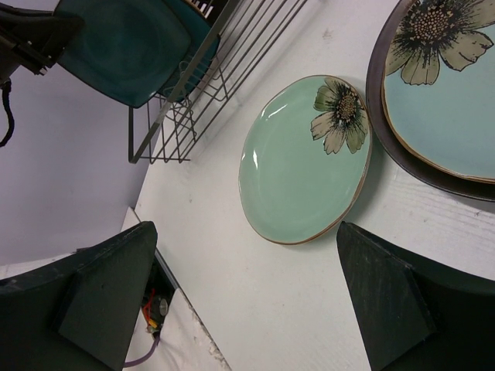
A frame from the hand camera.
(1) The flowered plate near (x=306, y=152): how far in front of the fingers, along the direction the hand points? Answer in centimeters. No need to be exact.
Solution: 18 cm
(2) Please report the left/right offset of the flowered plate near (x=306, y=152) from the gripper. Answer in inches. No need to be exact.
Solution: 3 in to the right
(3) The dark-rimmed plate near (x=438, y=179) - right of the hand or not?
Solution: yes
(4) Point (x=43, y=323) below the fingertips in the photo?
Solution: yes
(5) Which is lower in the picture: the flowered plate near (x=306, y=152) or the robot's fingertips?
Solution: the robot's fingertips
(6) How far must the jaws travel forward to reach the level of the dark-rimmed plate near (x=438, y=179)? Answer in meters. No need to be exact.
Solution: 0.06 m
